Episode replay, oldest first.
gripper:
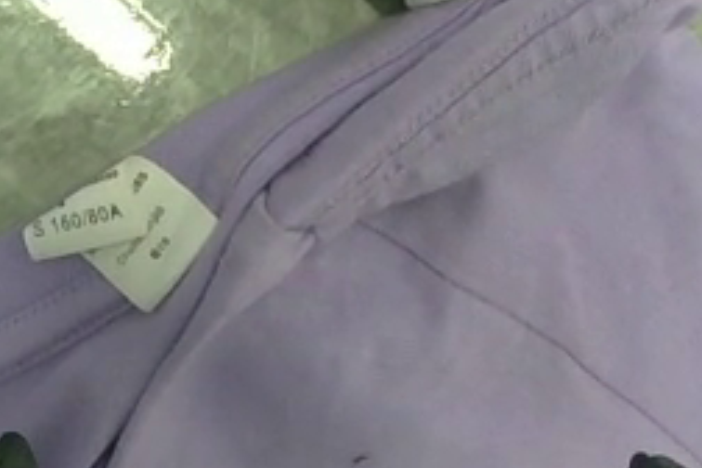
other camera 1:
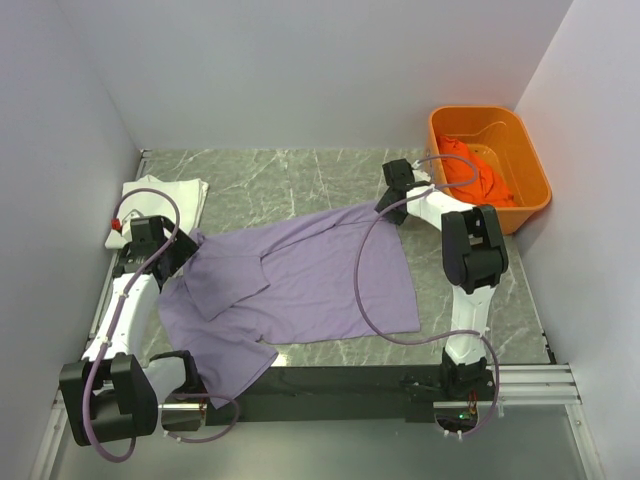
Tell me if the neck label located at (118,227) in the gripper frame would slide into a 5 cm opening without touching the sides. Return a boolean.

true

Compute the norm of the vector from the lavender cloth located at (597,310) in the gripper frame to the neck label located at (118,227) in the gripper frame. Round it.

around 11 cm

